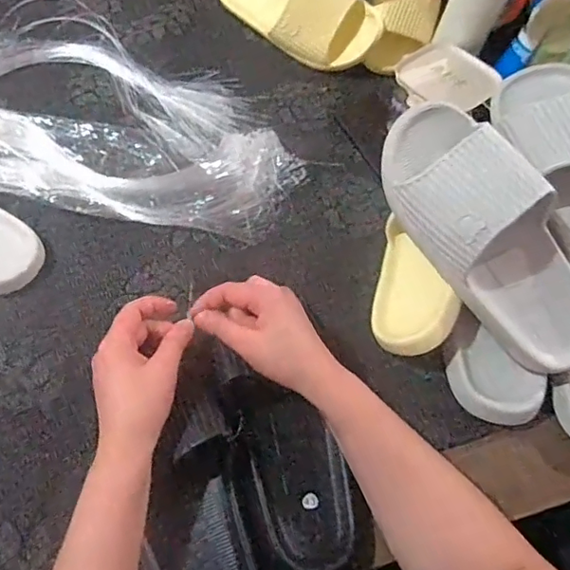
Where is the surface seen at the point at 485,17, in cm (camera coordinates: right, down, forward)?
(24.1, -33.0, 67.3)

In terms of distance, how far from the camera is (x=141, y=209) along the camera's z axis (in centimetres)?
61.0

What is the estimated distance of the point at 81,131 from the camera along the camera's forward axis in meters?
0.643

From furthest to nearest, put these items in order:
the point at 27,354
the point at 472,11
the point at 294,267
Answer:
1. the point at 472,11
2. the point at 294,267
3. the point at 27,354

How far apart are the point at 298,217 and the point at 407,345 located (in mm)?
190

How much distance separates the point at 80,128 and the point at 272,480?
0.461 metres

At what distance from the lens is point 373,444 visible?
459mm

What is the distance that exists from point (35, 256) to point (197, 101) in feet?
0.946

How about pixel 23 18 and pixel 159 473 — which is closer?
pixel 159 473

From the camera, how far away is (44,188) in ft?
1.952

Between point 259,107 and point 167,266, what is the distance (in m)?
0.262

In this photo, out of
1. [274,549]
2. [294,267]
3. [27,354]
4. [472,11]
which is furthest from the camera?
[472,11]

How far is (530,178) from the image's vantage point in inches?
18.73

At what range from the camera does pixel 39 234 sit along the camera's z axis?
58.0 cm

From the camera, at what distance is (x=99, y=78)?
0.696m

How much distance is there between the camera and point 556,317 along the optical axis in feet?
1.766

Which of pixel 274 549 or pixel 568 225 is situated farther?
pixel 568 225

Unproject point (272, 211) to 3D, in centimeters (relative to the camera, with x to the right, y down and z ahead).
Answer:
(-1.7, -8.6, 62.8)

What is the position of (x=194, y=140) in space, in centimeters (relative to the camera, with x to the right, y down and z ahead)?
(-11.4, -18.1, 66.0)

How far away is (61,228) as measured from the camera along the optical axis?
1.920ft

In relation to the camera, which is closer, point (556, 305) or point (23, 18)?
point (556, 305)

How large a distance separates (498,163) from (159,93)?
42.8 centimetres

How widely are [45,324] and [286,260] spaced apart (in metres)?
0.264
